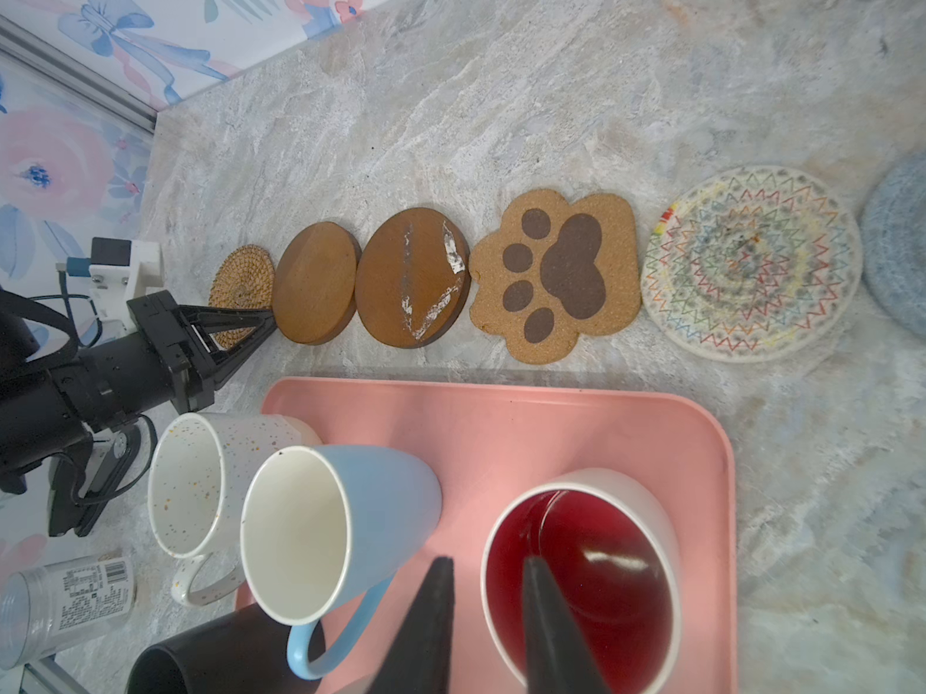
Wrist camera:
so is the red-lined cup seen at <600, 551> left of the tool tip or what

nope

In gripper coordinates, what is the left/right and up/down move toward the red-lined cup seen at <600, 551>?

right 2.5 in; down 4.5 in

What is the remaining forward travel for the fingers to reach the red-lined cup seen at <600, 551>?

3.9 in

